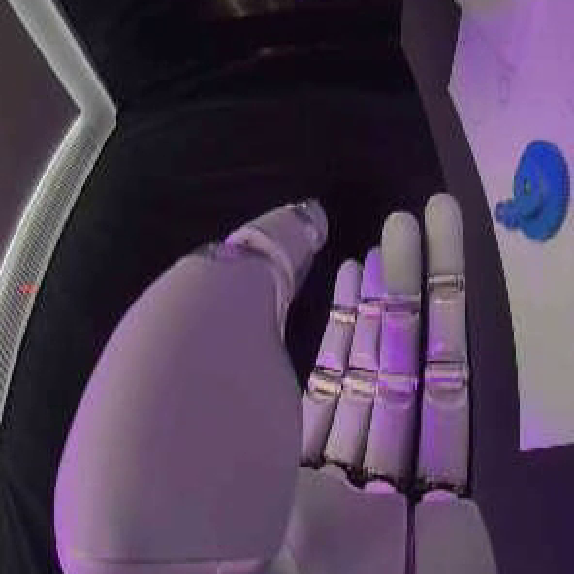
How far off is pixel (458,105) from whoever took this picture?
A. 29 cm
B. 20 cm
A
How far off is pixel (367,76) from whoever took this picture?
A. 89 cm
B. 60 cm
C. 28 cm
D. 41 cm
A
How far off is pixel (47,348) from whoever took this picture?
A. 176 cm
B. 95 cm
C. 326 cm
B
